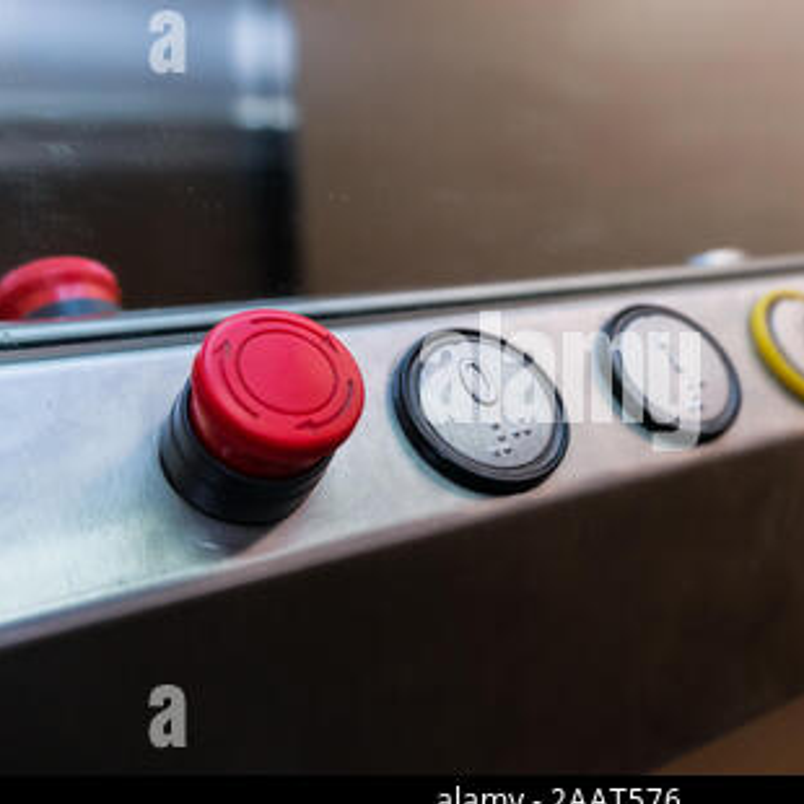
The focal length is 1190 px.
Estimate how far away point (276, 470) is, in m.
0.20
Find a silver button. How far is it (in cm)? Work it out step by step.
Location: (670, 372)
Opposite edges: (610, 320), (727, 426)
Size in pixels = √((727 − 610)² + (426 − 320)²) = 158 px
Physical size ≈ 3.6 cm
Distance from the camera = focal length × physical size ÷ size in pixels = 1190 × 3.6 ÷ 158 = 27.1 cm
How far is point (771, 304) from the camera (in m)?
0.30
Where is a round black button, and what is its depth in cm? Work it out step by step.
Location: (481, 411)
Opposite edges: (408, 354), (553, 468)
Size in pixels = √((553 − 408)² + (468 − 354)²) = 184 px
Physical size ≈ 3.7 cm
Distance from the camera = focal length × physical size ÷ size in pixels = 1190 × 3.7 ÷ 184 = 23.9 cm
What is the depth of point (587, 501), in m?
0.24
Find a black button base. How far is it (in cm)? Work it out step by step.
Location: (224, 481)
Opposite edges: (159, 442), (294, 509)
Size in pixels = √((294 − 159)² + (509 − 442)²) = 151 px
Physical size ≈ 2.6 cm
Distance from the camera = focal length × physical size ÷ size in pixels = 1190 × 2.6 ÷ 151 = 20.5 cm
